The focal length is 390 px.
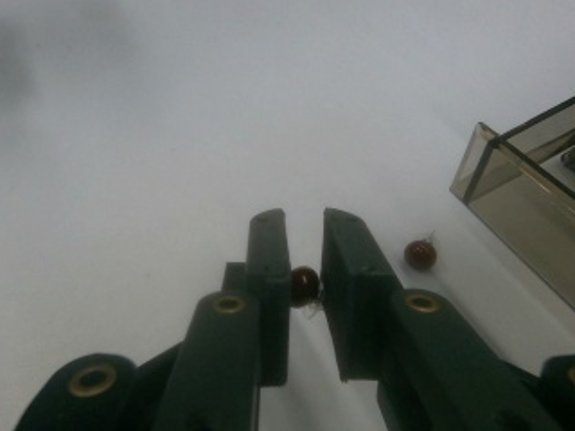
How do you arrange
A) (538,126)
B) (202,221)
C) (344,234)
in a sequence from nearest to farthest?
(344,234) → (538,126) → (202,221)

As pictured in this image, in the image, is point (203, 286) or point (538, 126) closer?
point (538, 126)

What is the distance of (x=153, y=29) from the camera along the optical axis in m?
0.26

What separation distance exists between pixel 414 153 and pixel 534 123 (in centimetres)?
8.0

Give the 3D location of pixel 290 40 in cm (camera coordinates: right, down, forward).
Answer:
(0.1, -11.1, 24.6)

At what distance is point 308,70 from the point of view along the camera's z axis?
8.90 inches

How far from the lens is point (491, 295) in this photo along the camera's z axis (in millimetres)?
143

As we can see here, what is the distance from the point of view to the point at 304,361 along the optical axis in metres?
0.13

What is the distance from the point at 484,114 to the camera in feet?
0.67

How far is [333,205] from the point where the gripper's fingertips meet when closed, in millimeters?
58

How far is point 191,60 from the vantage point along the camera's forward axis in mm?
234

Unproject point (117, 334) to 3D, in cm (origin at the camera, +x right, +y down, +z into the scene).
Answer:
(-6.0, 4.2, 13.4)

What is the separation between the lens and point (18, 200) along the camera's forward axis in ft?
0.56

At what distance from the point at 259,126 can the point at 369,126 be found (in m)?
0.06

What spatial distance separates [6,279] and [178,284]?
0.226 ft

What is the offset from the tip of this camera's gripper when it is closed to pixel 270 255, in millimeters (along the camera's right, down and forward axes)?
(-7, 2, -35)

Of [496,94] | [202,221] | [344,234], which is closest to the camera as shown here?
[344,234]

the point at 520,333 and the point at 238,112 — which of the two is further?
the point at 238,112

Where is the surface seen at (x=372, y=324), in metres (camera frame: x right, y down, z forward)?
(0.016, 0.020, 0.074)

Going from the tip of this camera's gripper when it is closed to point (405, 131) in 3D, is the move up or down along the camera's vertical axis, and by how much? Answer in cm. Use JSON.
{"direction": "up", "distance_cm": 4.8}

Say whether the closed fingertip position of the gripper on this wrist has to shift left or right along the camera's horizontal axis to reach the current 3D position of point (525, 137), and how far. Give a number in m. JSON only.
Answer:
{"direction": "right", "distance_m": 0.062}

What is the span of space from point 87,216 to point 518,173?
0.521 feet

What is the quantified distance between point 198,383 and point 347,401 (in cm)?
8.6

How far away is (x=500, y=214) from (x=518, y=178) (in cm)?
1.7

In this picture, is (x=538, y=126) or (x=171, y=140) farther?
(x=171, y=140)

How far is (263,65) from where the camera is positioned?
23.0 cm

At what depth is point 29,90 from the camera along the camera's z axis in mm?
218
